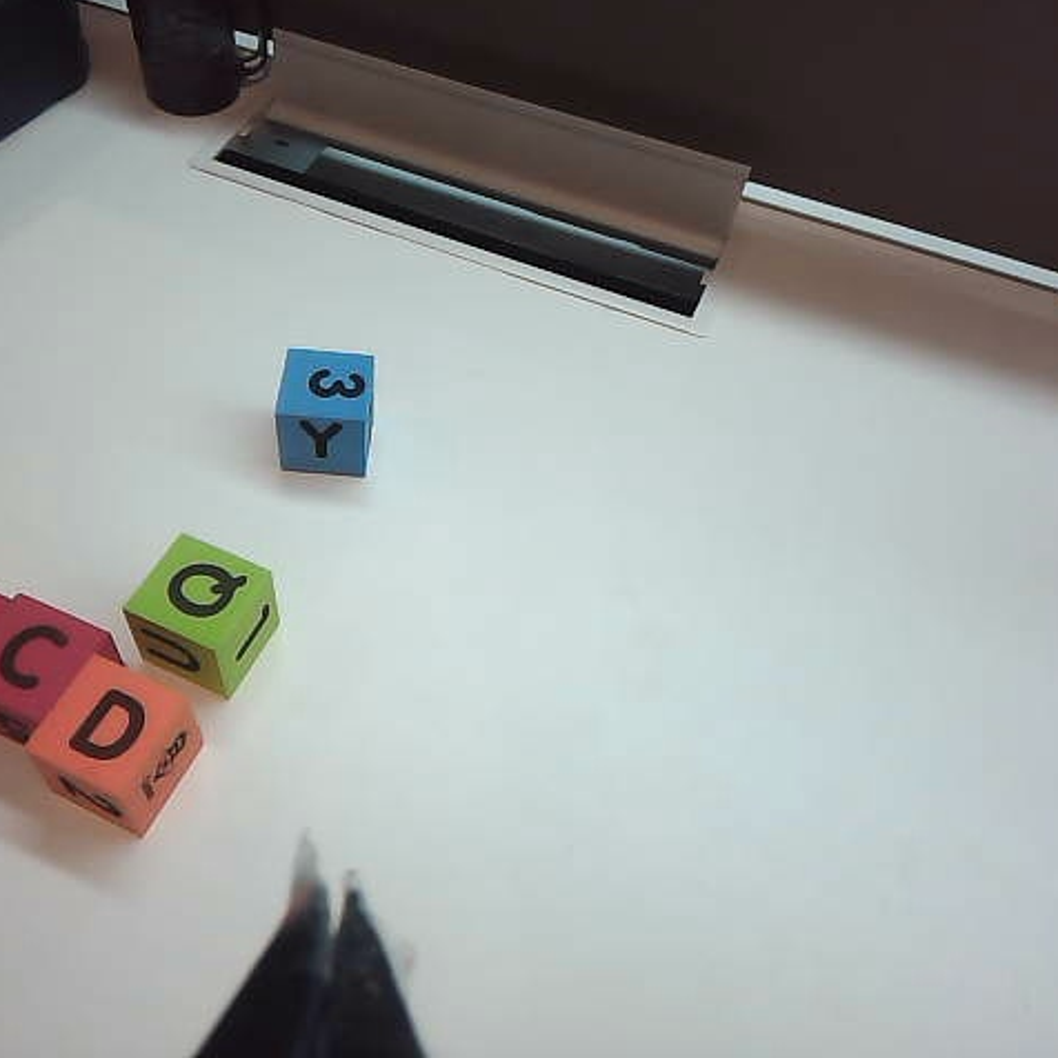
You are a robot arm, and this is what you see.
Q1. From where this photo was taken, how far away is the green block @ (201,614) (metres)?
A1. 0.473 m

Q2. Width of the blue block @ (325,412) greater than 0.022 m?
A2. Yes

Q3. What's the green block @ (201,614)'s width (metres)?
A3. 0.069 m

